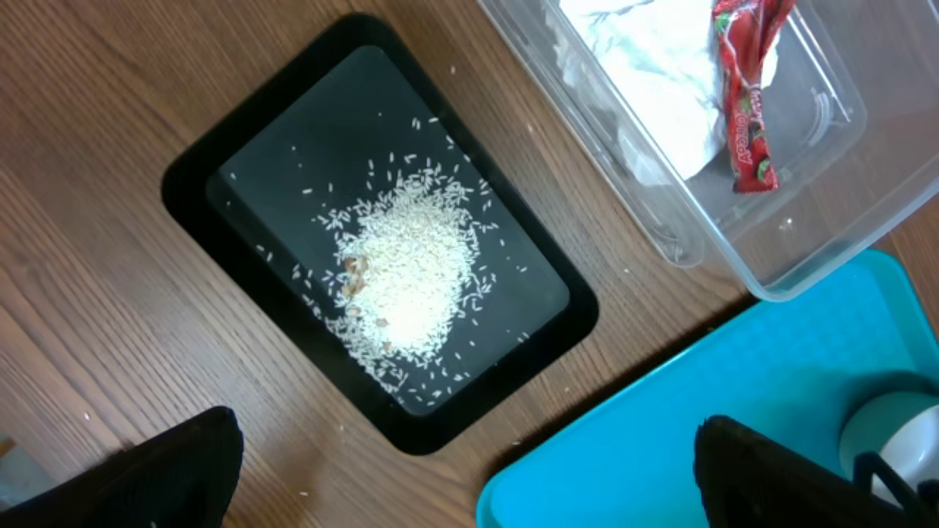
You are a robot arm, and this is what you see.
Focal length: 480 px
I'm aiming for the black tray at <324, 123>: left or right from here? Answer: Left.
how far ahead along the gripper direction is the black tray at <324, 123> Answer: About 0.281 m.
